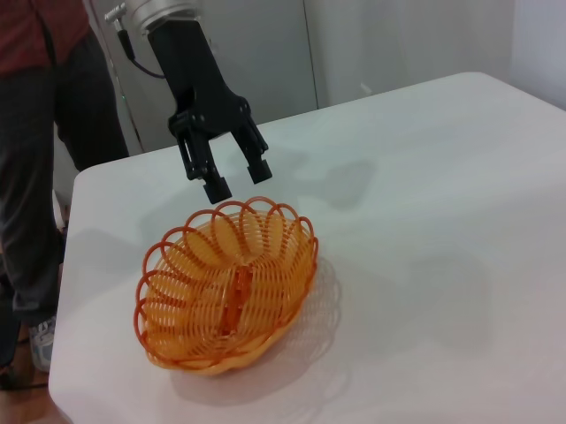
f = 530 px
Prompt: How far is the spot at column 119, row 336 from me, looking through this camera?
Response: 44.0 centimeters

Prompt: Does the spot at column 210, row 367 appear closer to the camera than the spot at column 83, row 238 in this picture?
Response: yes

Prompt: So which is further, the spot at column 118, row 370 or the spot at column 304, row 191?
Response: the spot at column 304, row 191

